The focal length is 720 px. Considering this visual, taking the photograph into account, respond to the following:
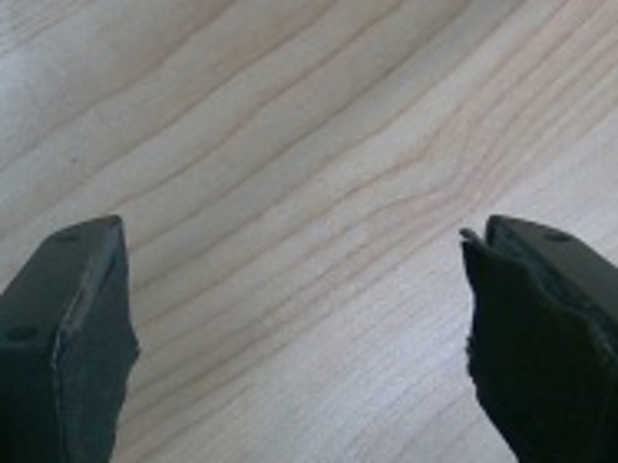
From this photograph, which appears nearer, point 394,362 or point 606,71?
point 394,362

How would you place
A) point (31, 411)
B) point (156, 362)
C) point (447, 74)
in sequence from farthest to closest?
1. point (447, 74)
2. point (156, 362)
3. point (31, 411)

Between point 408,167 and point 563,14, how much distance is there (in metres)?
0.06

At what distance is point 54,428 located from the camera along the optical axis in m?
0.07

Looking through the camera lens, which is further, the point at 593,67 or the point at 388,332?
the point at 593,67

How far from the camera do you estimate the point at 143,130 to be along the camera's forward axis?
15.3 cm

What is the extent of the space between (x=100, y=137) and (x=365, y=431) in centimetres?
8.5

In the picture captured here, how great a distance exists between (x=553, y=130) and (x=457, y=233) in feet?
0.12

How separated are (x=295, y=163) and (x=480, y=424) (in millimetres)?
72

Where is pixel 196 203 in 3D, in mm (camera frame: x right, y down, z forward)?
(-24, -6, 154)

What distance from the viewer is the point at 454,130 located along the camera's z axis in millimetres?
171

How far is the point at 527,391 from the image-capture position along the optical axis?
0.305 ft

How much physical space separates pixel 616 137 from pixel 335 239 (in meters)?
0.08

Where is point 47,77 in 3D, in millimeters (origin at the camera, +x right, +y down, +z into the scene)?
(-55, -32, 150)

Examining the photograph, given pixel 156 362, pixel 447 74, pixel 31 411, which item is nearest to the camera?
pixel 31 411

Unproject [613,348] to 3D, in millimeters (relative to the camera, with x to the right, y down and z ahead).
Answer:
(32, 13, 78)

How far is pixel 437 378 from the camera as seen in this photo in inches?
6.39

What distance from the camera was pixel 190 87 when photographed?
157mm

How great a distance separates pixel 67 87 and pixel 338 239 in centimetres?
6.7

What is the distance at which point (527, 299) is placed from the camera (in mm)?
93

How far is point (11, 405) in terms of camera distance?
0.07 m

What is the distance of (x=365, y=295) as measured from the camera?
0.16m
